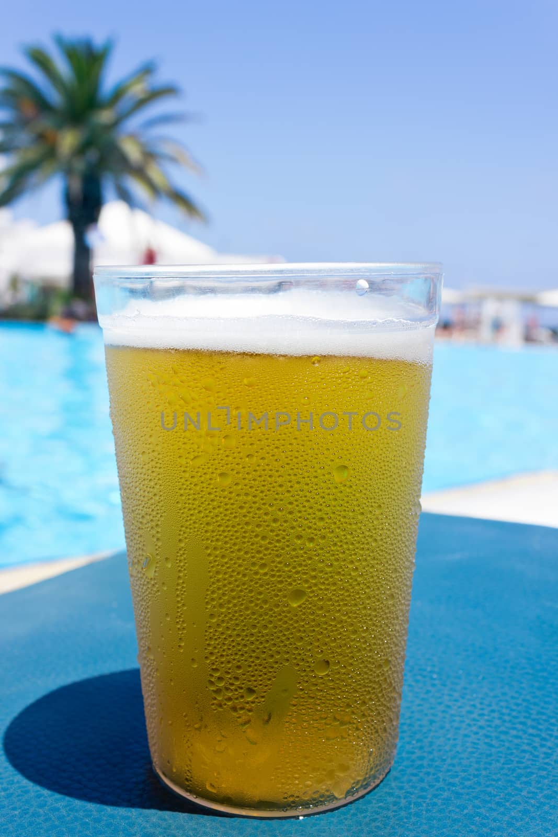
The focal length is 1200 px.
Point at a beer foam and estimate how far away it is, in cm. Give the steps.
Position in the image: (275, 325)
Opposite edges: (100, 320), (433, 330)
Apparent span = sqrt((433 - 100)**2 + (330 - 320)**2) = 333 px
Physical span ~ 7.5 cm
Depth = focal length * physical span / apparent span = 1200 * 7.5 / 333 = 27.0 cm
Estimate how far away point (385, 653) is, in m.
0.290
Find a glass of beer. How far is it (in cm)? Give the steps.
Position in the image: (270, 515)
Opposite edges: (266, 268), (274, 816)
Apparent span = sqrt((274 - 266)**2 + (816 - 268)**2) = 548 px
Physical span ~ 12.6 cm
Depth = focal length * physical span / apparent span = 1200 * 12.6 / 548 = 27.6 cm
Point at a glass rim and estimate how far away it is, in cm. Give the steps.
Position in the image: (269, 270)
Opposite edges: (93, 272), (440, 267)
Apparent span = sqrt((440 - 93)**2 + (272 - 267)**2) = 347 px
Physical span ~ 7.8 cm
Depth = focal length * physical span / apparent span = 1200 * 7.8 / 347 = 27.0 cm
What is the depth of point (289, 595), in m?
0.272
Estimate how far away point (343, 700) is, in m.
0.282
